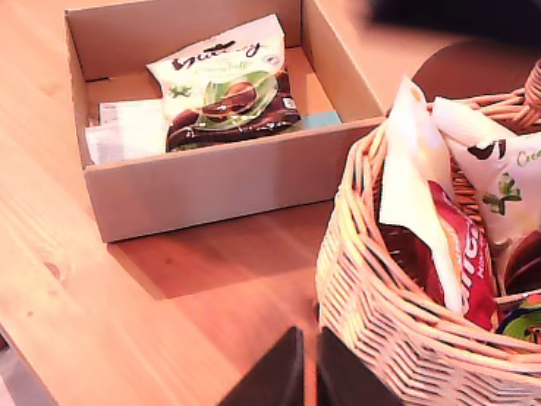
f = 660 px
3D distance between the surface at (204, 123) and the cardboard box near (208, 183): 8.5 cm
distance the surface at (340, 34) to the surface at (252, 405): 44.9 cm
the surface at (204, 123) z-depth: 49.7 cm
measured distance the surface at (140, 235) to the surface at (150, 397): 11.7 cm
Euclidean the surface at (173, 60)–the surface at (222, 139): 11.7 cm
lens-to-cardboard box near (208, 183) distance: 42.6 cm
